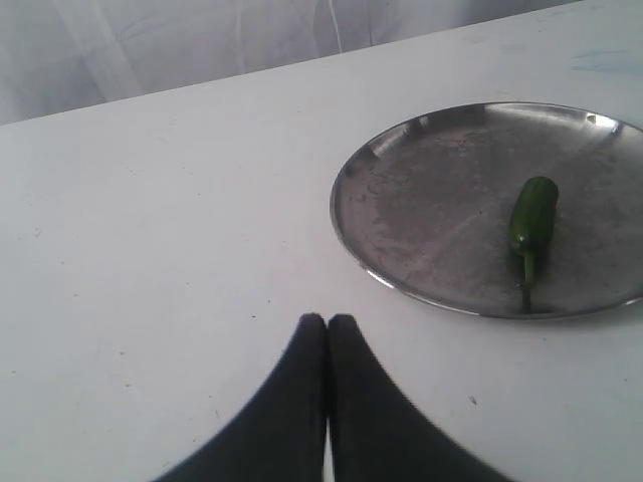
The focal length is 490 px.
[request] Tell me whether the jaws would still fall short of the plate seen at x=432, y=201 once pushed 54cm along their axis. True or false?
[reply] false
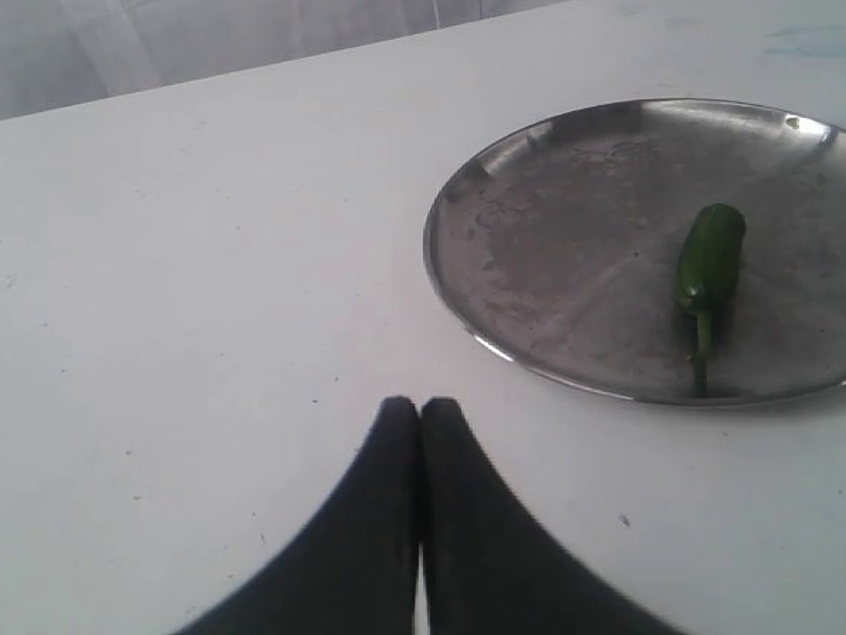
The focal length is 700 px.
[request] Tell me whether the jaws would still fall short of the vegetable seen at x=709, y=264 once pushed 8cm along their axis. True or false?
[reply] true
